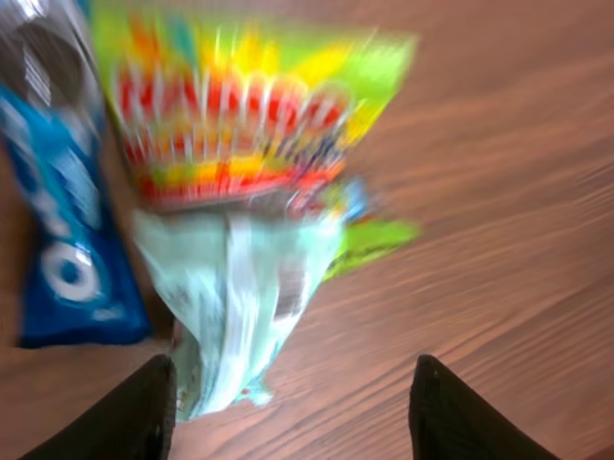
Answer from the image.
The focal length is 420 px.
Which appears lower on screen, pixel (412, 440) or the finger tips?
In the picture, pixel (412, 440) appears lower than the finger tips.
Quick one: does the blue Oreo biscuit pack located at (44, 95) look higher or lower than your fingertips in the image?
The blue Oreo biscuit pack located at (44, 95) is higher in the image.
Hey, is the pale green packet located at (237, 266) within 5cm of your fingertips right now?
no
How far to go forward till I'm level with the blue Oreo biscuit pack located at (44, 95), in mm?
Along the gripper's pointing direction, the blue Oreo biscuit pack located at (44, 95) lies ahead of the fingertips by 115mm.
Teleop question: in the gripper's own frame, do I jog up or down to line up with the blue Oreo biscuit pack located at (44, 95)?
In gripper coordinates, the vertical direction toward the blue Oreo biscuit pack located at (44, 95) is up.
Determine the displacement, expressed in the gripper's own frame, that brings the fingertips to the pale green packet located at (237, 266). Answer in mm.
The TCP reaches the pale green packet located at (237, 266) after a tool-frame translation of 25mm to the left, 35mm down and 108mm forward.
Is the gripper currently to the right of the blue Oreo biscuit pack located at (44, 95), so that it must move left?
yes
